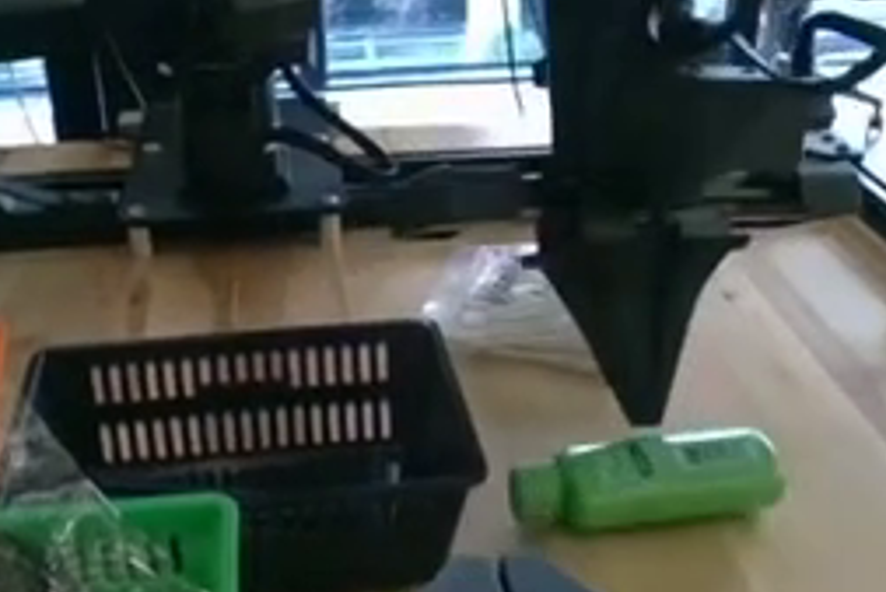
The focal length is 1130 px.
Prompt: Imagine arms parked at each side of the frame. Which arm, right or left, would need to stretch more to reach the green shampoo bottle at (649, 481)? Return JSON.
Response: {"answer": "left"}

Prompt: Which image half, left or right, should the arm drop a lid in so it shares a side with the green shampoo bottle at (649, 481)? Return JSON.
Response: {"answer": "right"}

Prompt: Which side of centre, left or right, is the only one the part of the black basket at (299, 418) is present in? Return JSON.
Response: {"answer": "left"}

